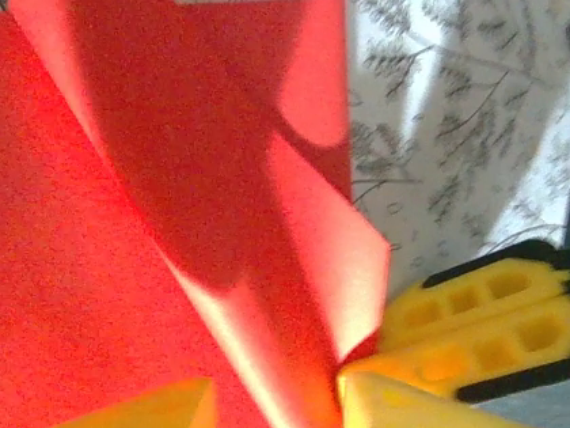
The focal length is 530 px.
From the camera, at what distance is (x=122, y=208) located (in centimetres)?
9.9

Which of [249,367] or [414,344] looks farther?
[414,344]

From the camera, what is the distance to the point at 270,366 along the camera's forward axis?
121 millimetres

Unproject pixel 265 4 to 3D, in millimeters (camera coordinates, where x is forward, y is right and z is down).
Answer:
(111, -4, -44)

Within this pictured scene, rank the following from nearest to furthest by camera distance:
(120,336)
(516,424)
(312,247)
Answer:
1. (516,424)
2. (120,336)
3. (312,247)

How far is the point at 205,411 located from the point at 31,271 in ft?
0.12

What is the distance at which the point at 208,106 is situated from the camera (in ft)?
0.33

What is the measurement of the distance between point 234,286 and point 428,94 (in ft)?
0.29

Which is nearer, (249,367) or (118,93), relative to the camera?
(118,93)

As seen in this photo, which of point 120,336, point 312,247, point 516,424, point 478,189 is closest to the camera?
point 516,424

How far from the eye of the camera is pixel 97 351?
100 millimetres

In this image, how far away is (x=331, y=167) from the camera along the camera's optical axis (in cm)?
13.2

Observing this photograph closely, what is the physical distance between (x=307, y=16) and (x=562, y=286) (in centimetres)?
9.2

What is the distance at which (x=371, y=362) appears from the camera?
5.48 inches

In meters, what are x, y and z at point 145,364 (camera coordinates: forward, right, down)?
(0.107, -0.028, 0.031)

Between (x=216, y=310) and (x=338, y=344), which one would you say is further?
(x=338, y=344)

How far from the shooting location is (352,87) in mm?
135

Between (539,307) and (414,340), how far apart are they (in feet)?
0.10

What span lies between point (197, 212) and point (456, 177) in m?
0.10

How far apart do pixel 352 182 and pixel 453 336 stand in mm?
47

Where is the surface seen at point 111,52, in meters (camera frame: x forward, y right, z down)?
(0.086, -0.029, -0.027)

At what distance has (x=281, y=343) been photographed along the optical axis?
0.12 metres

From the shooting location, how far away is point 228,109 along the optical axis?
0.337ft
